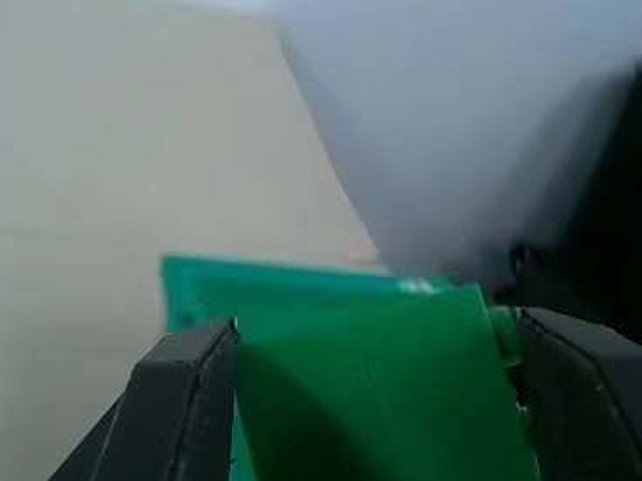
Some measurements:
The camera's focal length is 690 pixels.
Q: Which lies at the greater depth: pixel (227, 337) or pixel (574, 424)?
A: pixel (227, 337)
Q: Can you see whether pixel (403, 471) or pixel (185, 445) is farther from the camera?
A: pixel (403, 471)
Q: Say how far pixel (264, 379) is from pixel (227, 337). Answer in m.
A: approximately 0.009 metres
